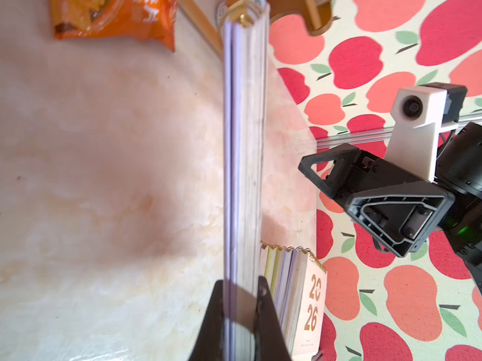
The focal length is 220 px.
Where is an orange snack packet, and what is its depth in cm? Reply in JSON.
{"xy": [102, 3], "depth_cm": 19.3}
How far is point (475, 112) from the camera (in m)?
0.720
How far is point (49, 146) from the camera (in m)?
0.174
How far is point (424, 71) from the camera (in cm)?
61.7
